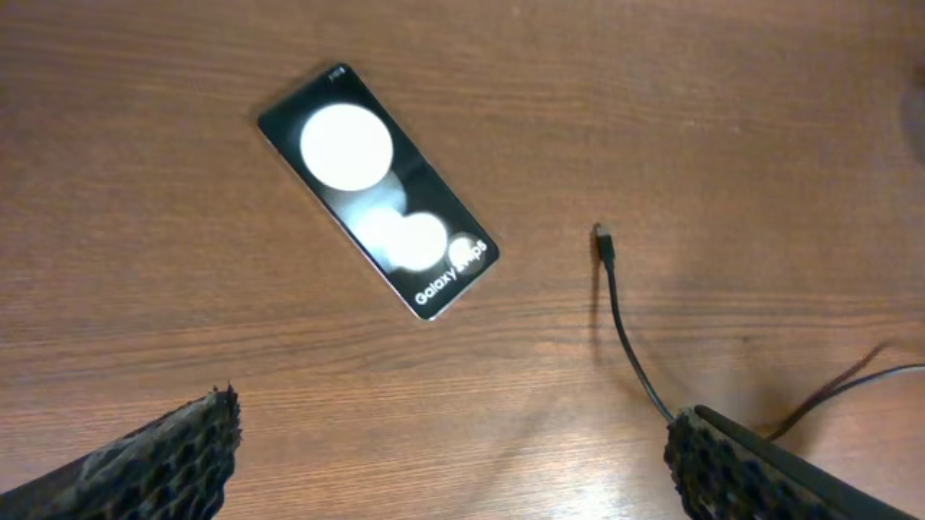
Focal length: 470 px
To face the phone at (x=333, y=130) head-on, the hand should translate 8.1 centimeters to the left and 1.6 centimeters up.
